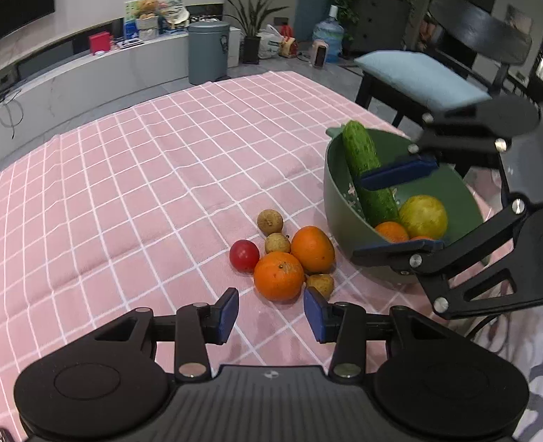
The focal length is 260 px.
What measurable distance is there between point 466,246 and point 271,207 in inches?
8.66

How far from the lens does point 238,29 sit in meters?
1.455

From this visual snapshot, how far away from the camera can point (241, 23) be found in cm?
154.9

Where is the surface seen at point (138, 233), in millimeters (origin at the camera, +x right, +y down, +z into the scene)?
(-141, 12, 254)

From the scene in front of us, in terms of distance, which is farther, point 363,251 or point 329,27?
point 329,27

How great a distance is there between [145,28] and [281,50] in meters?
1.179

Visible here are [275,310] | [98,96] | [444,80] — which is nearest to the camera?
[275,310]

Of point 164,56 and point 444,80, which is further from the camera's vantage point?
point 164,56

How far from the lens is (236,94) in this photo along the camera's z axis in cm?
48.5

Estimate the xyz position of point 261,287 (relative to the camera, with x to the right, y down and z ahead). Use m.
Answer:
(-0.008, 0.054, 0.212)

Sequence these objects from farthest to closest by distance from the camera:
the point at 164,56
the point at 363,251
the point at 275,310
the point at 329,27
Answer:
the point at 329,27 → the point at 164,56 → the point at 275,310 → the point at 363,251

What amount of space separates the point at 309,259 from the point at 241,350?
0.321 feet

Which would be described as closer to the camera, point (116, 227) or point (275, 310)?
point (275, 310)

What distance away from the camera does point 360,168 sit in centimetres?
25.6

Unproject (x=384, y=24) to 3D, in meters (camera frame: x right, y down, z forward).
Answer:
(1.253, -2.204, 2.119)

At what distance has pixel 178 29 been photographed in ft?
4.238

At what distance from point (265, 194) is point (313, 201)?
58 millimetres

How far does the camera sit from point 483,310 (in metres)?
0.081

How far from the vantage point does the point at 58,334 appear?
0.169 metres

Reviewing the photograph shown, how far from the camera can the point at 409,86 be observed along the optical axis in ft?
1.753

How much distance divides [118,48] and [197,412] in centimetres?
172.3

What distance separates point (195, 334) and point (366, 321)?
63 mm

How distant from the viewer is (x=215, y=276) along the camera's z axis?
0.775ft
